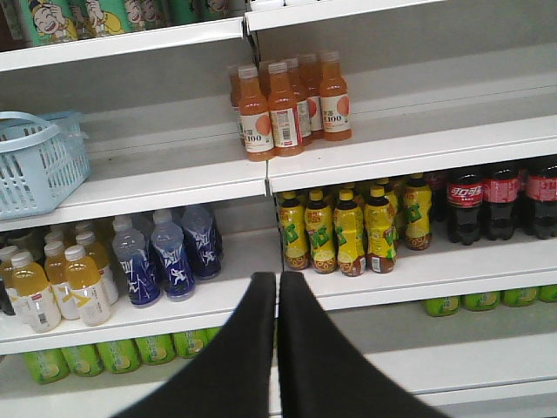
**Question:** Reading the image from right to left, which do you come to first, the basket handle or the bottle at <333, 89>?
**Answer:** the bottle

**Question:** Suppose the basket handle stays put and the bottle at <333, 89> is blown away from it. Would the bottle at <333, 89> drift to the right in the photo?
**Answer:** yes

